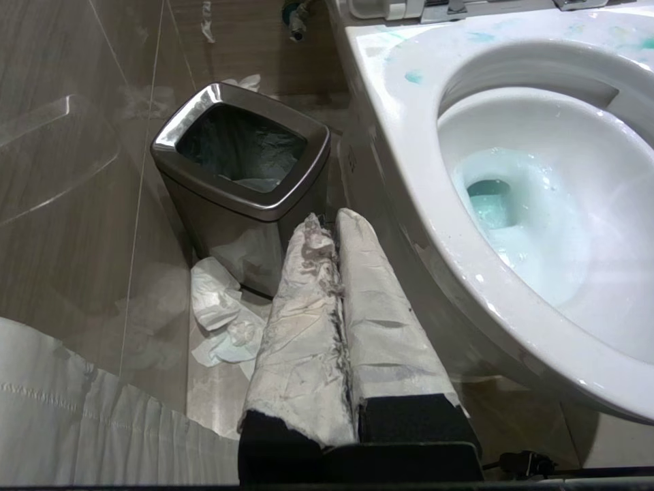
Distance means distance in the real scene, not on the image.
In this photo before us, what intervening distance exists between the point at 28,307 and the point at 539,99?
0.62m

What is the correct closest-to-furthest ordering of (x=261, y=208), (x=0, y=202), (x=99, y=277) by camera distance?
(x=0, y=202), (x=99, y=277), (x=261, y=208)

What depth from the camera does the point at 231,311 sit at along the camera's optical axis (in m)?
0.74

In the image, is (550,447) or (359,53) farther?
(550,447)

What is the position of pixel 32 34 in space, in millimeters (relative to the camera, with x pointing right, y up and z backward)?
(-244, 175, -344)

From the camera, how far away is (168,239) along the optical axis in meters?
0.68

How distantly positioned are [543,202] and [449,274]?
31.6 cm

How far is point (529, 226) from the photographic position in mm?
616

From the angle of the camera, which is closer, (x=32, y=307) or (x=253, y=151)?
(x=32, y=307)

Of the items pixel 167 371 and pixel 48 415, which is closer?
pixel 48 415

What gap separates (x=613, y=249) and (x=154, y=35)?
75.5cm

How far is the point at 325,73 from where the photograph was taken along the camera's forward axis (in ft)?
3.48

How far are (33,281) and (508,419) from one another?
0.70 m

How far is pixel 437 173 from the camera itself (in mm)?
426

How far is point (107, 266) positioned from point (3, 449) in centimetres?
32.0

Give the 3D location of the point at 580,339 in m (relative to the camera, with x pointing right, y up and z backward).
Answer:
(0.197, -0.074, -0.356)

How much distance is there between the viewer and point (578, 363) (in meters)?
0.35

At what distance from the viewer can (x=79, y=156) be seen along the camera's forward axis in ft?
1.34

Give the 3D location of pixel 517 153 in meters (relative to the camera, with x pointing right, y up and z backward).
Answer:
(0.265, 0.129, -0.638)

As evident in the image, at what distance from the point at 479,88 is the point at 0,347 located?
1.945 ft

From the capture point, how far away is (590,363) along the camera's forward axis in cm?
34.7

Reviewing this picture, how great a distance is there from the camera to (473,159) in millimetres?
640

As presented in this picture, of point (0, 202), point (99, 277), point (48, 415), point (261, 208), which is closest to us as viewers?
point (48, 415)
